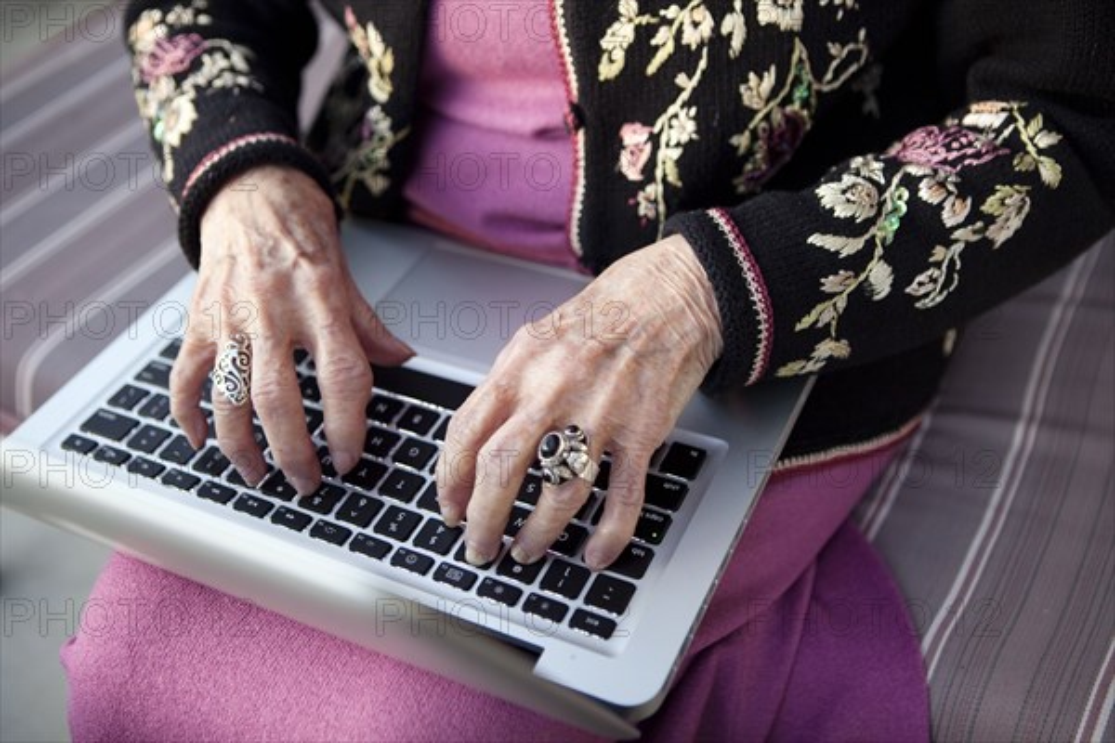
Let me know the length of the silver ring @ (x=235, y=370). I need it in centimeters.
3.1 centimetres
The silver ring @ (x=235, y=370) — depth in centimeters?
76.6 centimetres
